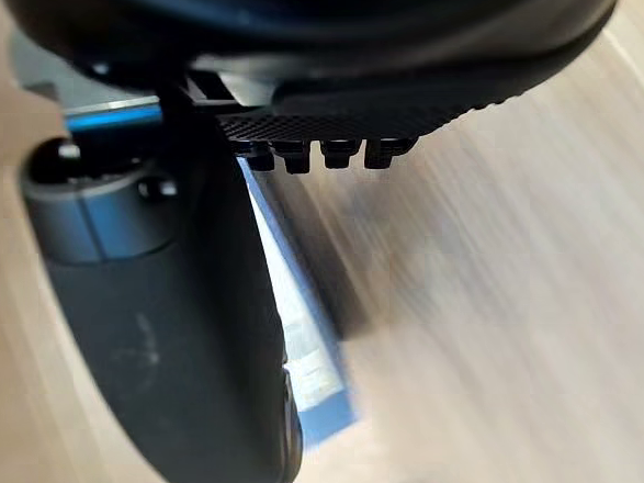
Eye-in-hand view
Find the depth of the spot at (519, 142).
Answer:
7.4 inches
Estimate the camera's range to the spot at (595, 45).
Answer:
6.6 inches
How much is the distance from the spot at (154, 434) to the spot at (595, 45)?
Answer:
9.7 inches
Seen from the camera, which is farther off, the spot at (594, 204) or the spot at (154, 434)?
Answer:
the spot at (594, 204)
How far does the camera sit from the spot at (542, 146)?
Answer:
7.2 inches
Give me the range from the camera to the spot at (566, 103).
Answer:
6.9 inches
How far does the spot at (588, 184) lie from the point of view of this shot?
Answer:
6.9 inches
